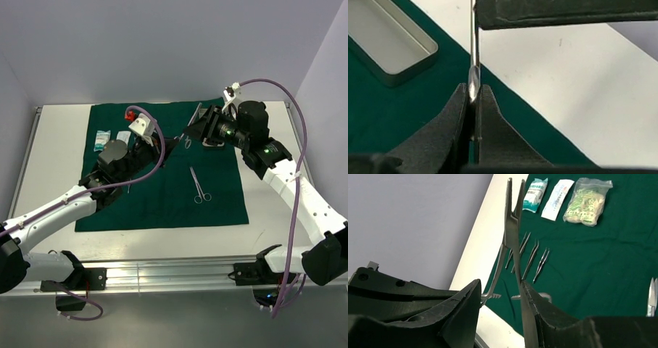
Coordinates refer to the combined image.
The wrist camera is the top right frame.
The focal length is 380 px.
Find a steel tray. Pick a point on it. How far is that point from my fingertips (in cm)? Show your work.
Where the fingertips would meet: at (475, 92), depth ~ 14.9 cm
Steel tray: at (371, 27), depth ~ 55.4 cm
Forward = object depth - fingertip depth = 55.4 - 14.9 = 40.5 cm
Right of the fingertips ~ -16.8 cm
Down from the fingertips ~ -4.6 cm
Total distance = sqrt(forward**2 + right**2 + down**2) = sqrt(40.5**2 + (-16.8)**2 + (-4.6)**2) = 44.1 cm
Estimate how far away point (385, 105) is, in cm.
47.6
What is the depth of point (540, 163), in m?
0.080
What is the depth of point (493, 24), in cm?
14.7
